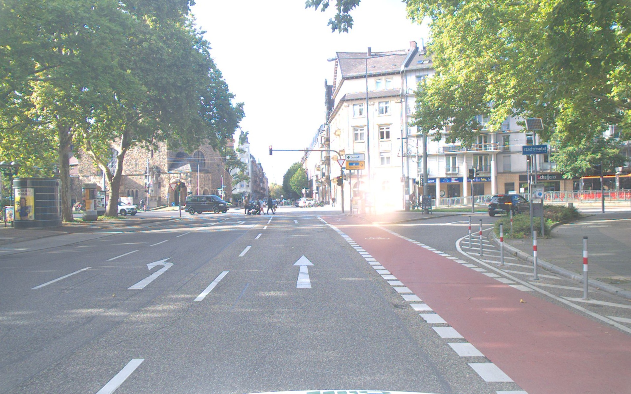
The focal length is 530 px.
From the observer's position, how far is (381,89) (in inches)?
3066

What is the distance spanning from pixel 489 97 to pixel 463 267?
1913cm

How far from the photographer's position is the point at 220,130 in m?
45.7

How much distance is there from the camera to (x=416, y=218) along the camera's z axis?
31.9m

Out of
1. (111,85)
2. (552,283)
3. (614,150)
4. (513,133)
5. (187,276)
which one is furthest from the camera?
(513,133)

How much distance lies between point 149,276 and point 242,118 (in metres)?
36.9

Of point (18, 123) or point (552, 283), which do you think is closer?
point (552, 283)

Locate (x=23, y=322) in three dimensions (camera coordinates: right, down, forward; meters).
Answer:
(-3.67, 1.51, 6.56)

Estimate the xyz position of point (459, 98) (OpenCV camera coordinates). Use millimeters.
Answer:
(7771, -5085, 29680)

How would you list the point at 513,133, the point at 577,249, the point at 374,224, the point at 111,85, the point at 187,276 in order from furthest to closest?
the point at 513,133 → the point at 374,224 → the point at 111,85 → the point at 577,249 → the point at 187,276

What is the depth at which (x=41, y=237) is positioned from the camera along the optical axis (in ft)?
85.2

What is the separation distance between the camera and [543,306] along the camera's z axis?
7604mm

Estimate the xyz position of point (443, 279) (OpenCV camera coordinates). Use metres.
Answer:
(2.31, 1.55, 9.97)

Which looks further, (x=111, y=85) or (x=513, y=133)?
(x=513, y=133)

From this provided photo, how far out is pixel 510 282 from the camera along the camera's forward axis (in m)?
9.76

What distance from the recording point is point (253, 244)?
57.4ft

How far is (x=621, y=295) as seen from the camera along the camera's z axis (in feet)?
27.6

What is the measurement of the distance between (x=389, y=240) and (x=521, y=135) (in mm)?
62861

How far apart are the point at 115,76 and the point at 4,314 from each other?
20588 millimetres

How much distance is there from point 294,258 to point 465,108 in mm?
23005

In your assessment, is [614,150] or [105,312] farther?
[614,150]

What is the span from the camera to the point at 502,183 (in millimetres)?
75734

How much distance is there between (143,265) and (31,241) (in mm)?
15437
